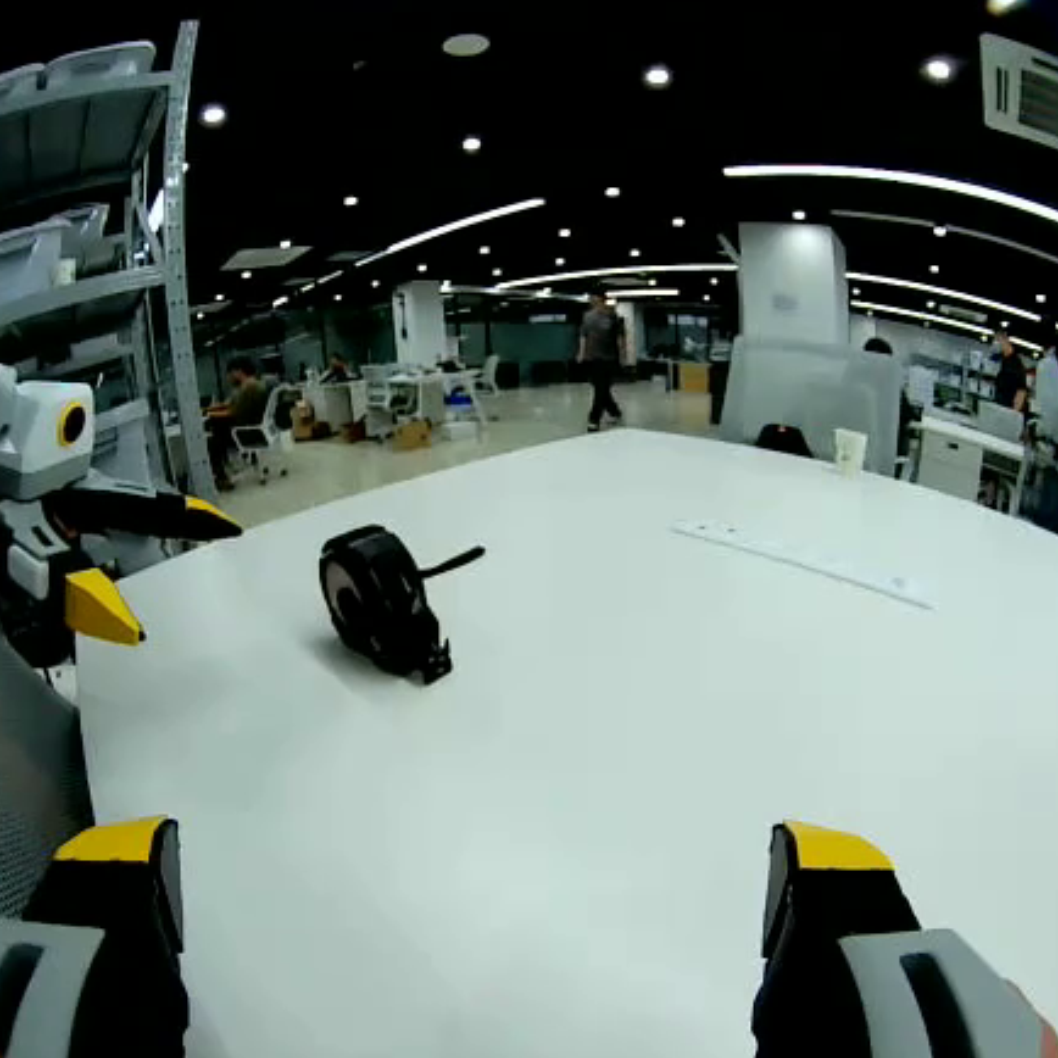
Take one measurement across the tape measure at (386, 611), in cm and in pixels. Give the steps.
True size ≈ 8.1 cm
Edges: (373, 662), (404, 546)
Apparent size = √((404 - 373)² + (662 - 546)²) = 120 px
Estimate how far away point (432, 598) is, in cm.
43.1
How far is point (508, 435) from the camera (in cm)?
441.4
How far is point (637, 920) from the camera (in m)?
0.164
